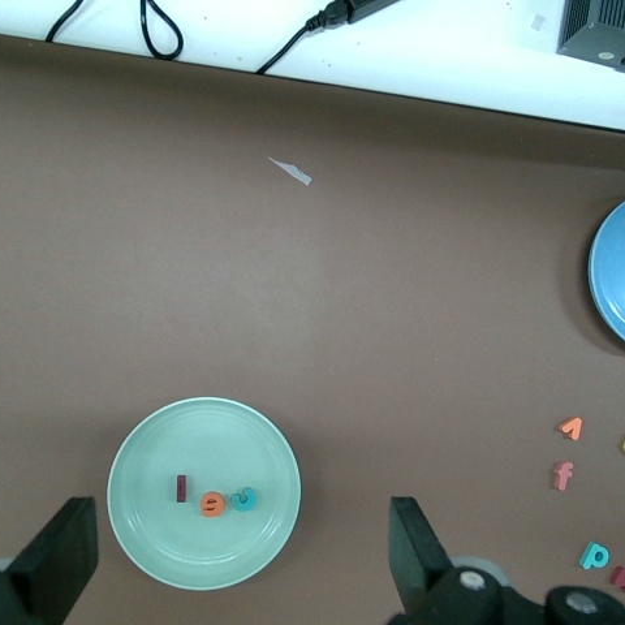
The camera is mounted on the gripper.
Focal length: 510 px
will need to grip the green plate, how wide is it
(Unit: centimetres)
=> 19.7 cm
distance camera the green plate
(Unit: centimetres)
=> 54.5 cm
